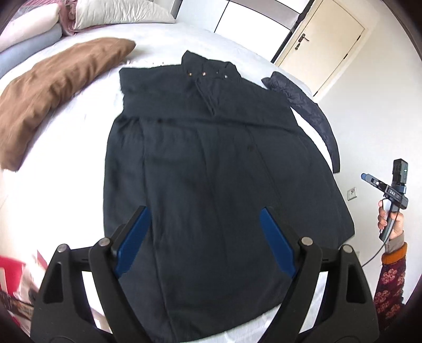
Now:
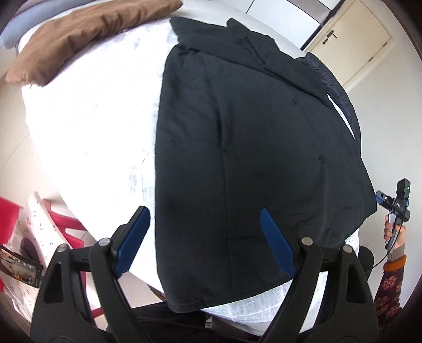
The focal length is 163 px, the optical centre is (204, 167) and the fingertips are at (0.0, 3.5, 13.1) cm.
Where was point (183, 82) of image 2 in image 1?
[123, 169]
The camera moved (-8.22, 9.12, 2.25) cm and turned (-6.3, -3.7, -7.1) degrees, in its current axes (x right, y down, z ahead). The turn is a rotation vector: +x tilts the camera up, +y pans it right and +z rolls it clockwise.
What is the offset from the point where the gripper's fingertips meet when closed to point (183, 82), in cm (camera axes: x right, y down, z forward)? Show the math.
In image 1: (123, 169)
Lens distortion: too large to triangulate
Depth by eye ≈ 22.2 cm
Right of the camera ≈ -3.2 cm
Down from the camera ≈ -12.9 cm
Offset = (right, down, depth) - fingertips = (-3.2, -12.9, 22.2) - (0.0, 3.5, 13.1) = (-3.2, -16.4, 9.1) cm
Between the fingers? no
